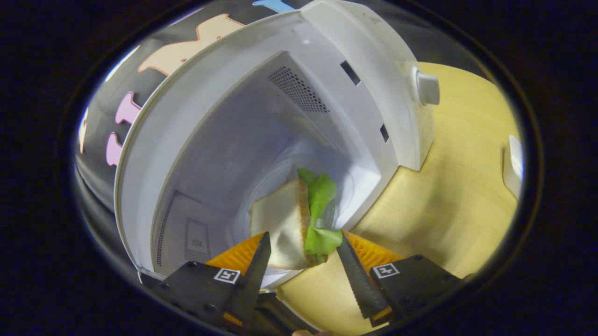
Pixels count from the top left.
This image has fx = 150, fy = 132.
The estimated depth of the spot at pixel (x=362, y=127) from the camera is 11.1 centimeters.
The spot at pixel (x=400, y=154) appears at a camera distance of 15.3 centimeters.
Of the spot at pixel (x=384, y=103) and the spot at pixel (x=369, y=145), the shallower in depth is the spot at pixel (x=384, y=103).
